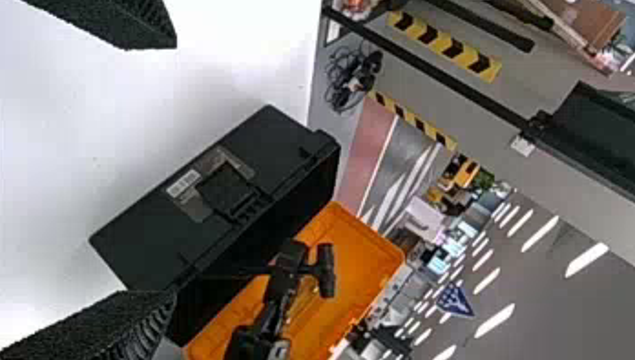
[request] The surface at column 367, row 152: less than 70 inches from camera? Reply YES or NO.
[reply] NO
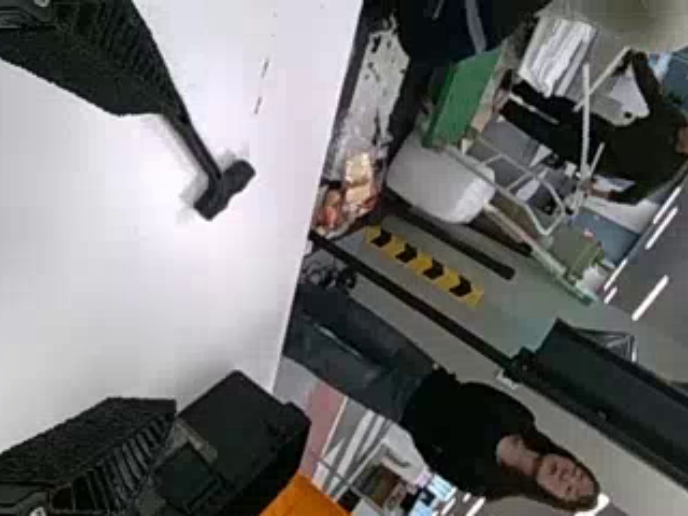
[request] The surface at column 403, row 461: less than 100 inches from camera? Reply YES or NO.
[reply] NO
